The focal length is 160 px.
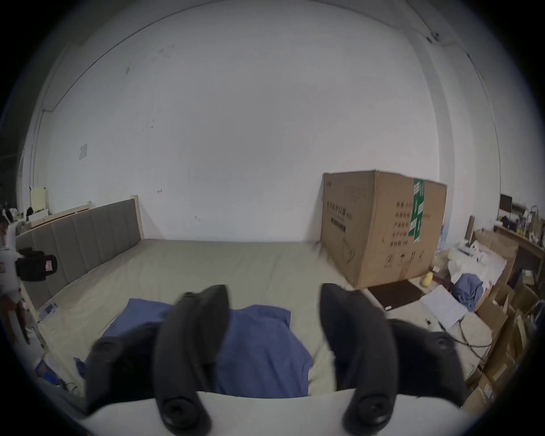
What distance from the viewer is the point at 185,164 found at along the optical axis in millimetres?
1039

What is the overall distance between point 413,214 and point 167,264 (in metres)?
1.254

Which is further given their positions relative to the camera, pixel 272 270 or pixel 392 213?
pixel 272 270

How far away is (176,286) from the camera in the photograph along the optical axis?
594 mm

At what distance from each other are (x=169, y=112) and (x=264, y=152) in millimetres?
860

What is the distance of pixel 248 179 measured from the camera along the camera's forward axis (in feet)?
3.560

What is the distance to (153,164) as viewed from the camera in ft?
3.354

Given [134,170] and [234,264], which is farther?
[134,170]

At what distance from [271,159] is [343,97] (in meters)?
0.760

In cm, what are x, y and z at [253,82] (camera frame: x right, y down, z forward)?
(-13.6, -99.4, 90.1)

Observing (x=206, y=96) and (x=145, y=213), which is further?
(x=145, y=213)

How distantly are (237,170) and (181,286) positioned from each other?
31.55 inches

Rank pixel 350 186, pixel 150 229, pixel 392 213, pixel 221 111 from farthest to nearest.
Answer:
pixel 150 229 → pixel 221 111 → pixel 350 186 → pixel 392 213

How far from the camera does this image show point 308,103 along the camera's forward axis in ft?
3.114

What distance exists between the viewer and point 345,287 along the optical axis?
2.020 feet

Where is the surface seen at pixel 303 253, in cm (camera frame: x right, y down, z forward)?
(19.1, 21.6, 98.0)

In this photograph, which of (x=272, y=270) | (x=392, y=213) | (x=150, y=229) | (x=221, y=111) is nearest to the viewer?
(x=392, y=213)

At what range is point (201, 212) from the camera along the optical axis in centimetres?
112.4

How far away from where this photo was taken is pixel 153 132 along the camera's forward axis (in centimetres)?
95.7

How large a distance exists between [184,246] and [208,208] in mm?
325

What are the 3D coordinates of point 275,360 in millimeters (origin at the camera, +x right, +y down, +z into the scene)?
(8, 361, 306)

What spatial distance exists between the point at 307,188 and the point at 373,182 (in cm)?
62.3

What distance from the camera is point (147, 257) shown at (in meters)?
0.808
